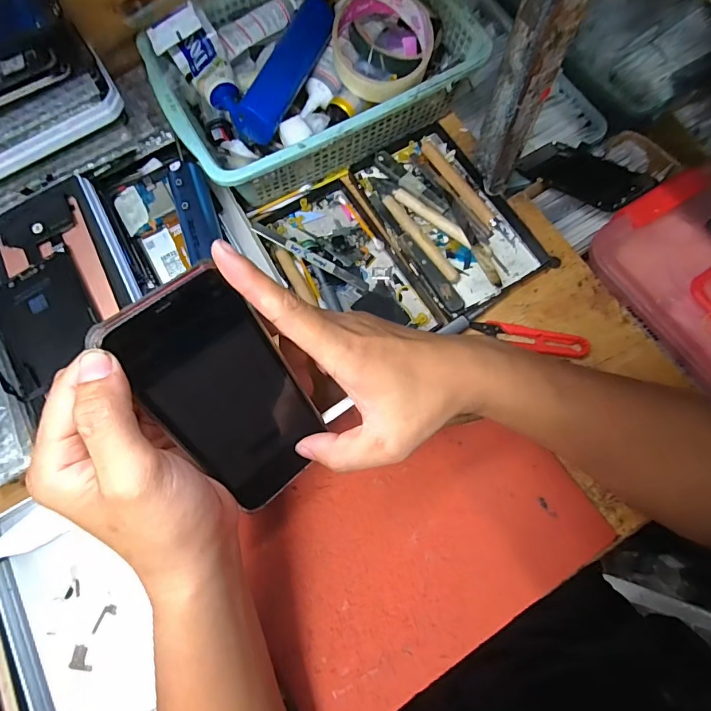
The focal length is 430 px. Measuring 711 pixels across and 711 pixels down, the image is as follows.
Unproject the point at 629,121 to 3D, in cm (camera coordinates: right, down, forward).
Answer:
(33.5, -28.6, 52.3)

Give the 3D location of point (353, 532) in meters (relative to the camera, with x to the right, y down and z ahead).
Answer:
(-0.002, 0.134, 0.323)

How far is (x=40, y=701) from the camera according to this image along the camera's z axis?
0.978 ft

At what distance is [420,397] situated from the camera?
249 millimetres

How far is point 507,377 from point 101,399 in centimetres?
21.5

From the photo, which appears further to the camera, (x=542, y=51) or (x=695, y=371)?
(x=695, y=371)

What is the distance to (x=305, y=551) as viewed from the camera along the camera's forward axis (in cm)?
32.1

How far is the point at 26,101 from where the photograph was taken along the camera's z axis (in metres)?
0.32

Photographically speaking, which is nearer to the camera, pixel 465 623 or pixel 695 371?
pixel 465 623

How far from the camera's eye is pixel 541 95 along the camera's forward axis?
31.4 centimetres

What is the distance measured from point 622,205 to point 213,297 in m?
0.42

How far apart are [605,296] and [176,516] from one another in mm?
366

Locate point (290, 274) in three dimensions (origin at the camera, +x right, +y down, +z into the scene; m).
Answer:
(-0.057, -0.071, 0.376)

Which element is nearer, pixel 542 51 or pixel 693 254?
pixel 542 51

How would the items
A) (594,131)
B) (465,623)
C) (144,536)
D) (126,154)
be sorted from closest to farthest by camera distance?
(144,536), (465,623), (126,154), (594,131)

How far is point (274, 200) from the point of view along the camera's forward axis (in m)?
0.41

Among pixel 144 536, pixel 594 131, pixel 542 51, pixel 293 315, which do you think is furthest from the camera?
pixel 594 131

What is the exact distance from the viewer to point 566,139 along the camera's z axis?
0.53 meters

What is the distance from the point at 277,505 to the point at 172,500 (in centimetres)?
15.1

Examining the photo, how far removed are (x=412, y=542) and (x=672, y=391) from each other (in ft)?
0.67

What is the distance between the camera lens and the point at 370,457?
24.7 cm

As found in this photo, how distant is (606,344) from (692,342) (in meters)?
0.10

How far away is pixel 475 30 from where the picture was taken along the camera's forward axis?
37.0cm
